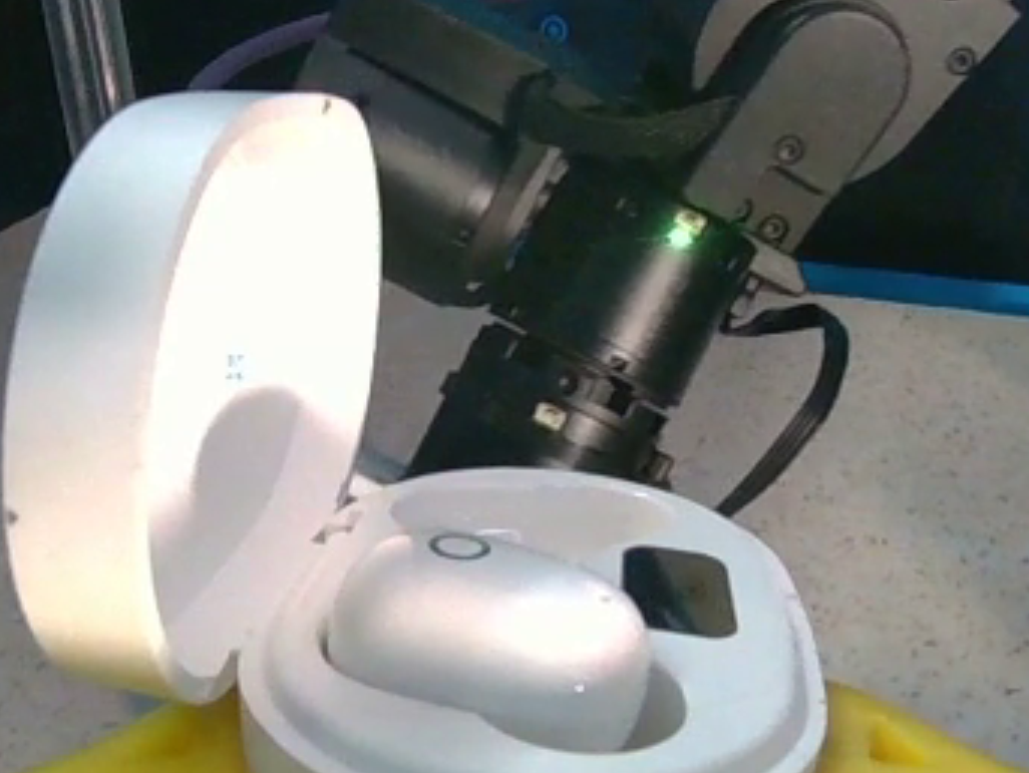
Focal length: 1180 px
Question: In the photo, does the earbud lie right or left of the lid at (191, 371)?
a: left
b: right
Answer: b

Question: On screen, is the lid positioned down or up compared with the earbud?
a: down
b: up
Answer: b

